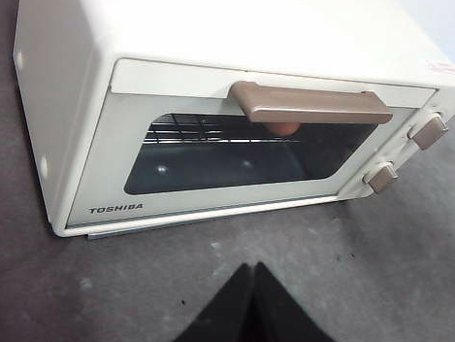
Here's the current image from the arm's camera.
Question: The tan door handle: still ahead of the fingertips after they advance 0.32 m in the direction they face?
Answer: No

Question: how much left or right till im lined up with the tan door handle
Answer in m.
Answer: Best guess: 0.039 m right.

